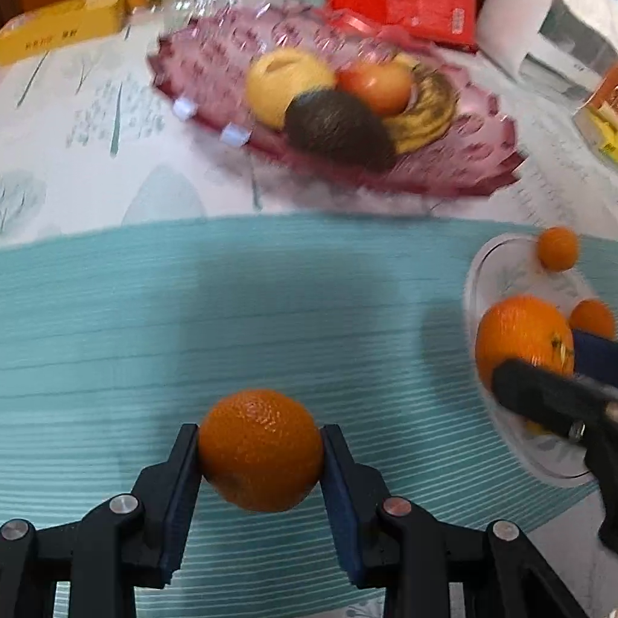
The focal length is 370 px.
Judging by the image, how wide do you think the small orange at <261, 446> is?
[A] 0.02 meters [B] 0.04 meters [C] 0.06 meters
Answer: [B] 0.04 meters
How far does the camera sit from the avocado at <324, 122>?
[A] 0.08 meters [B] 0.12 meters [C] 0.18 meters
Answer: [C] 0.18 meters
Depth to the small orange at <261, 446>, please.
[A] 0.16 meters [B] 0.06 meters [C] 0.10 meters
Answer: [C] 0.10 meters
What is the direct line distance between the avocado at <324, 122> and the small orange at <261, 446>?
[A] 0.18 meters [B] 0.36 meters [C] 0.25 meters [D] 0.13 meters
Answer: [A] 0.18 meters
